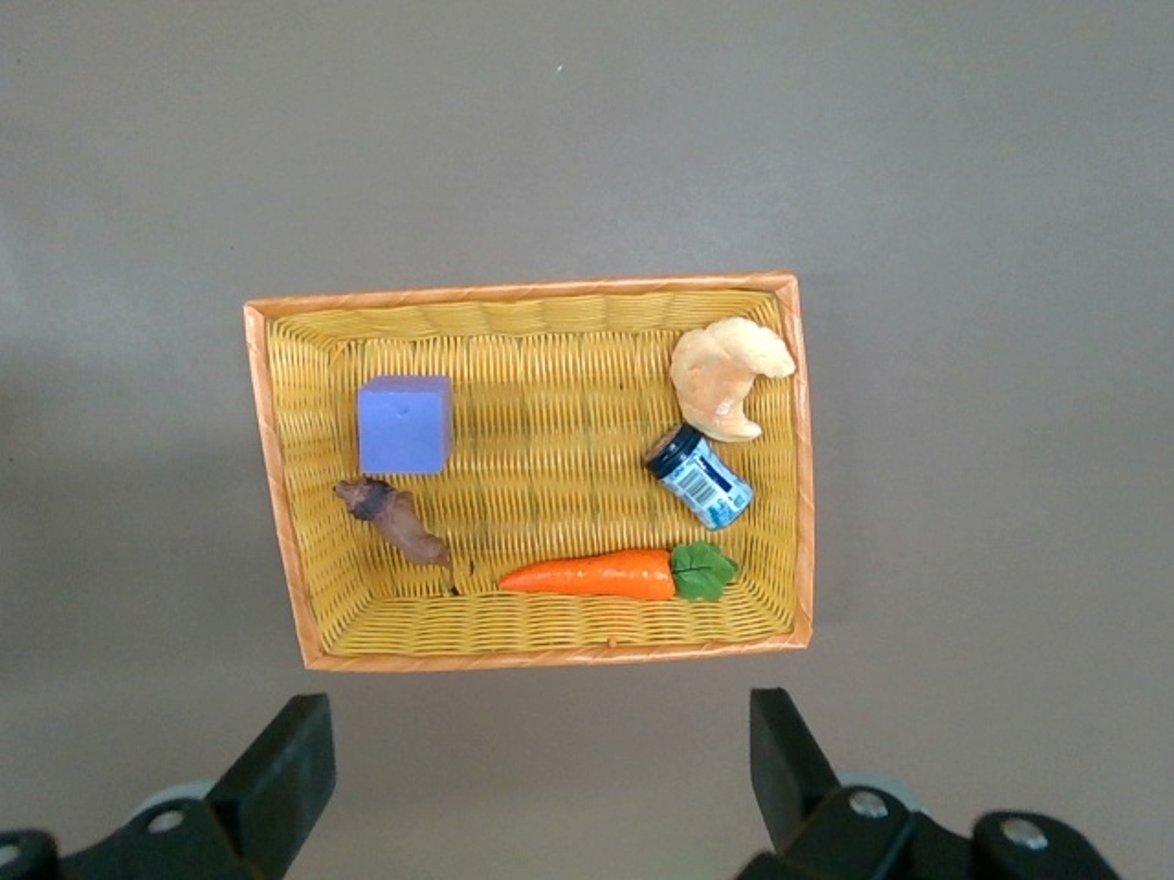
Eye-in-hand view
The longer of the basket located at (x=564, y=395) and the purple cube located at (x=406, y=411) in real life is the basket.
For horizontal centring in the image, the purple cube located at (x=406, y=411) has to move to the right.
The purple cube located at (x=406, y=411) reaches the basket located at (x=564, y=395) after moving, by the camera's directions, 11.0 centimeters right, 1.6 centimeters up and 6.1 centimeters forward.
